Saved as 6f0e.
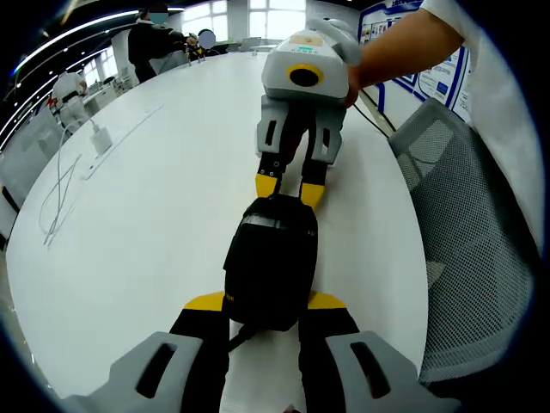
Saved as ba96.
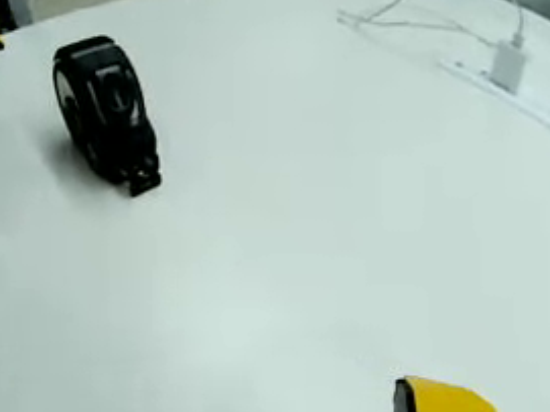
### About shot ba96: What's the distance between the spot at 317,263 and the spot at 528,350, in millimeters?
137 mm

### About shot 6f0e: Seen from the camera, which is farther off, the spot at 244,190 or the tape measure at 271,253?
the spot at 244,190

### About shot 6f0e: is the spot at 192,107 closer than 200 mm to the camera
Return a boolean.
false

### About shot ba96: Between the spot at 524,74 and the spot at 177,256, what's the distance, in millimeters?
476 mm

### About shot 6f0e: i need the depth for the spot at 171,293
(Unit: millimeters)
139 mm

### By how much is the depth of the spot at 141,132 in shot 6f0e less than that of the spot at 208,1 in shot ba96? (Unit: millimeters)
223 mm

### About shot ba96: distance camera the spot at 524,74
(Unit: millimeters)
460 mm

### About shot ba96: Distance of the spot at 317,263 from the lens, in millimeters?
238 mm

